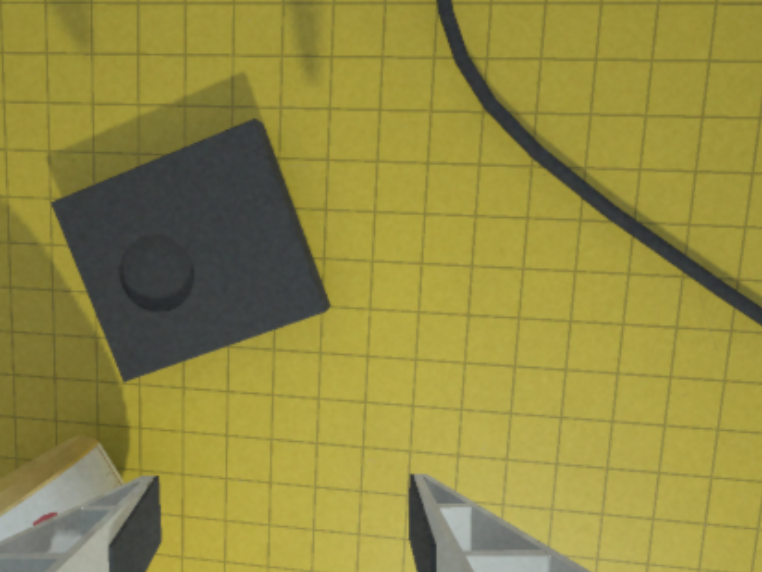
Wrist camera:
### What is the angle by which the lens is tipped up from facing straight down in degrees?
8 degrees

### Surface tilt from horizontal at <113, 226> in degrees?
0 degrees

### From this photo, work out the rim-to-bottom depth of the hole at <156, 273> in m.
0.003 meters

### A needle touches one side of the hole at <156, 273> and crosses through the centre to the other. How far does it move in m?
0.026 meters

